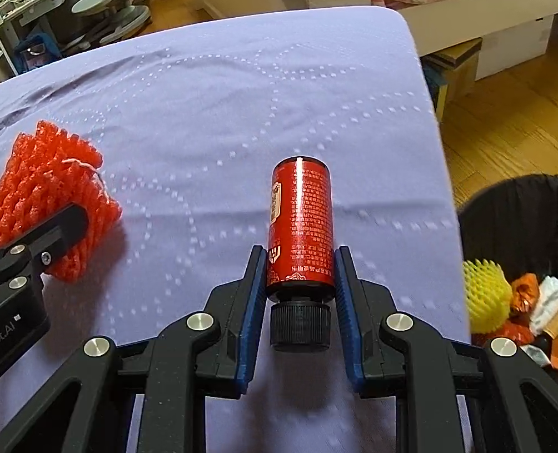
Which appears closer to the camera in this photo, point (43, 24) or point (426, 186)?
point (426, 186)

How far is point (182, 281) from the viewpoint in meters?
0.159

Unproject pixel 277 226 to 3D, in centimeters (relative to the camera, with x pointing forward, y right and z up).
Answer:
(11.9, 0.0, 0.0)

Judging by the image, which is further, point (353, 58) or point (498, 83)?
point (498, 83)

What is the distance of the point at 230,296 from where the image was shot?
9.6 centimetres

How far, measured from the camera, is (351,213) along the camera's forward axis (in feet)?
0.525

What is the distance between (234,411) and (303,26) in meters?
0.306

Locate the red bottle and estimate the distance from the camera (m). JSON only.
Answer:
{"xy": [300, 227], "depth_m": 0.115}

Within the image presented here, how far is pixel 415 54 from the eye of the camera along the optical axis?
0.735 ft

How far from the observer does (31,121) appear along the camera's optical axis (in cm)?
29.8

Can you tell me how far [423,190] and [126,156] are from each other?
7.58 inches

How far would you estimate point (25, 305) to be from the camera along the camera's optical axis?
0.080m

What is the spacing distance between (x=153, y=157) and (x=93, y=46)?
235.0 centimetres

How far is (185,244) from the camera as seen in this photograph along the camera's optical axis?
171 millimetres

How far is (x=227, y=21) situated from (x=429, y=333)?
1.201 ft

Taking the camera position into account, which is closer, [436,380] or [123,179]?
[436,380]

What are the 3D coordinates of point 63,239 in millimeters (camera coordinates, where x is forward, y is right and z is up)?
(124, -91, -9)

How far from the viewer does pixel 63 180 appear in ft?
0.433

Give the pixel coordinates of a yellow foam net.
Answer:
(484, 280)
